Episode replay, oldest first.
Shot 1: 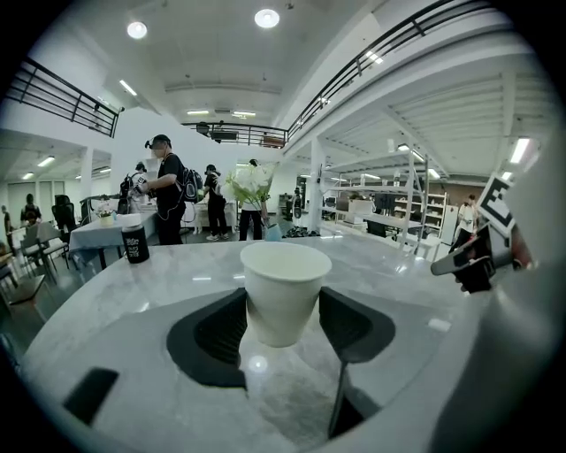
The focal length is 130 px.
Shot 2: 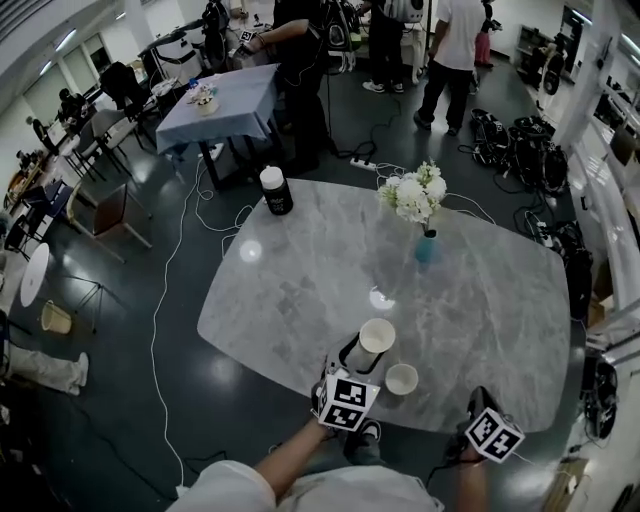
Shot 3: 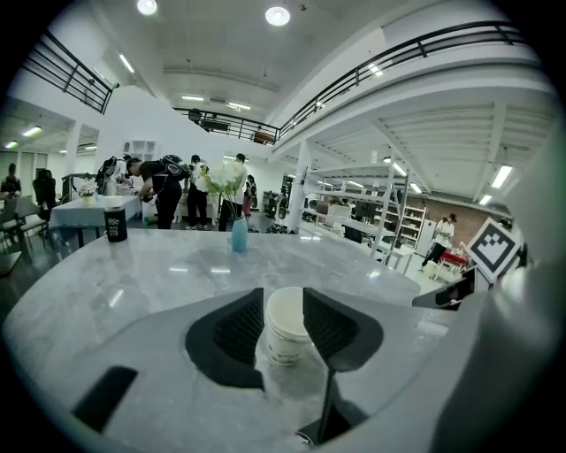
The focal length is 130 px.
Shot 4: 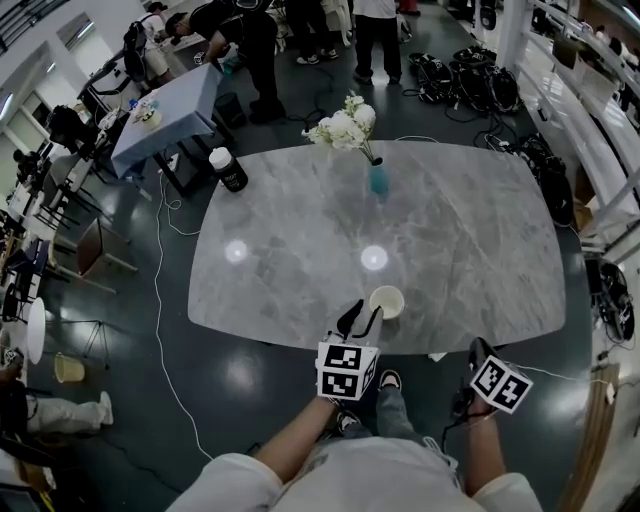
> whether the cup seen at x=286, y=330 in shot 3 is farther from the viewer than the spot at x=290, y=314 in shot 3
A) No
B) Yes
A)
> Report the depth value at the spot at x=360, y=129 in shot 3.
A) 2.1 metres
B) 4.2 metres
A)
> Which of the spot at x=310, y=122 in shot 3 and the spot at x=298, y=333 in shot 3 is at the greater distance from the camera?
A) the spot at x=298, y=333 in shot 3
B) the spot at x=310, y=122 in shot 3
B)
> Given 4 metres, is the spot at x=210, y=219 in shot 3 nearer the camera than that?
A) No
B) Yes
B)
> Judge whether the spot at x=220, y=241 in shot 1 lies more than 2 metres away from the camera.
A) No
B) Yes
B)
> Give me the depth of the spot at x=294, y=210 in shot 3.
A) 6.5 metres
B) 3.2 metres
B)
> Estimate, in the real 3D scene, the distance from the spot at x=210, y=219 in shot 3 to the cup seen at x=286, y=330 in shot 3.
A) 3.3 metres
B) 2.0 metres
A)
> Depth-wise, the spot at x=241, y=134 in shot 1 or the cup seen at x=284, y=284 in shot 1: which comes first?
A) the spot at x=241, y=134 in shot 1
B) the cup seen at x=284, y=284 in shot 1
B)
